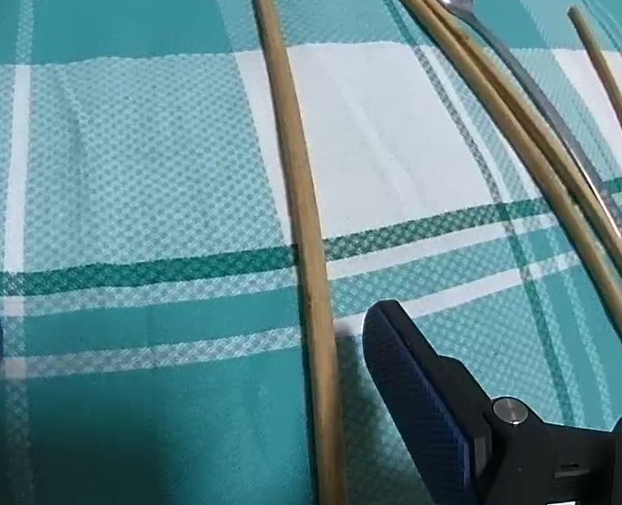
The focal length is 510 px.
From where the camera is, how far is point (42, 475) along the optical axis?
98mm

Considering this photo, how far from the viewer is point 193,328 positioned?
0.12 metres

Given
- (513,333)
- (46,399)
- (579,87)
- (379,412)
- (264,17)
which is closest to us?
(46,399)

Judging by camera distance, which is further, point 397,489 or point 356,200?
point 356,200

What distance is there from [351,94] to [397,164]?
1.19 inches

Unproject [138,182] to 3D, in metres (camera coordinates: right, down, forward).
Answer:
(-0.048, -0.019, 0.135)

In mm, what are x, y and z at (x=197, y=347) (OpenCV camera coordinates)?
(-27, 24, 122)

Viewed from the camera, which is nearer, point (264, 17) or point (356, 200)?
point (356, 200)

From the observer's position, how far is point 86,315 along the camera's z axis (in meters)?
0.12

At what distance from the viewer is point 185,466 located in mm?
110

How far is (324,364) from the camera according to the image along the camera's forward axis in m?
0.13

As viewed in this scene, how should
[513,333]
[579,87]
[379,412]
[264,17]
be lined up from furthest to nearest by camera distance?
1. [579,87]
2. [264,17]
3. [513,333]
4. [379,412]

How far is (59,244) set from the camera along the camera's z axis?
12.1 centimetres

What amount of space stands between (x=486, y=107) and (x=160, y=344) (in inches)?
5.90

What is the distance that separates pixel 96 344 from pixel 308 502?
66mm

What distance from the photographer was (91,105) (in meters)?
0.14

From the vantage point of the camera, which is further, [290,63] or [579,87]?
[579,87]

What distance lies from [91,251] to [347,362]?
73 millimetres

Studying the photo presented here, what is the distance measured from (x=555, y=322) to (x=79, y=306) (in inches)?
5.72

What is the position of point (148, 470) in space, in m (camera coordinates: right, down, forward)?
(-0.034, 0.052, 0.107)

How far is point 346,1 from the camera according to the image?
193 millimetres

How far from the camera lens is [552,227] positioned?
0.566ft

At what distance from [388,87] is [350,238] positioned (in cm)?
6.5
